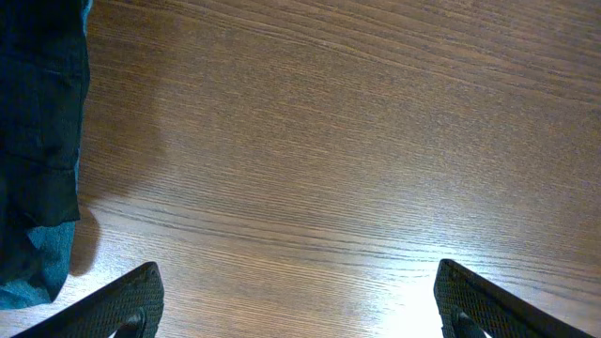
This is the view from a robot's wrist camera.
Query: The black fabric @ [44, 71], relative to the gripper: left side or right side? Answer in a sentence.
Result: For alignment with the black fabric @ [44, 71], the direction of travel is left.
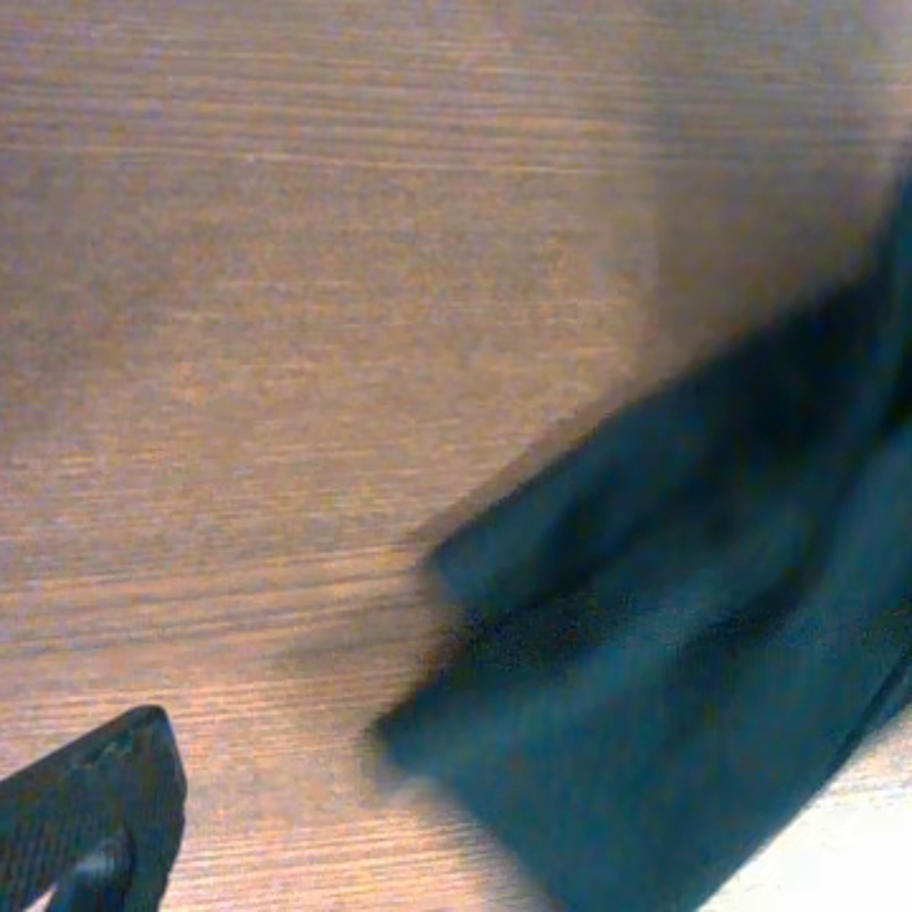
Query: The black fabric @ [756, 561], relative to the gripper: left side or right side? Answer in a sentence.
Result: For alignment with the black fabric @ [756, 561], the direction of travel is right.
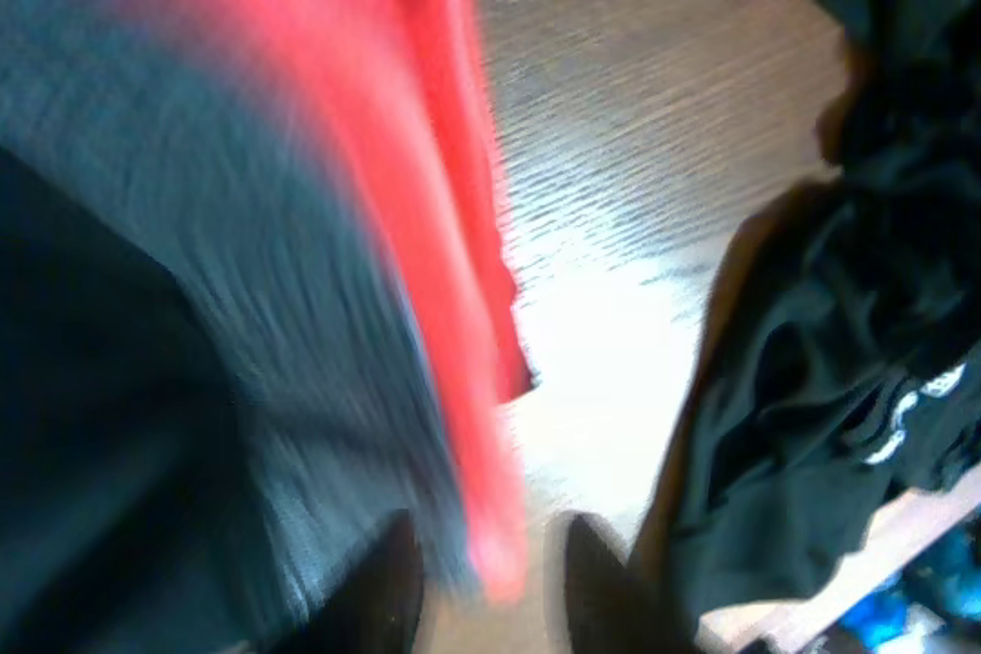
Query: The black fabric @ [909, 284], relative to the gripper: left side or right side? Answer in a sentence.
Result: For alignment with the black fabric @ [909, 284], the direction of travel is right.
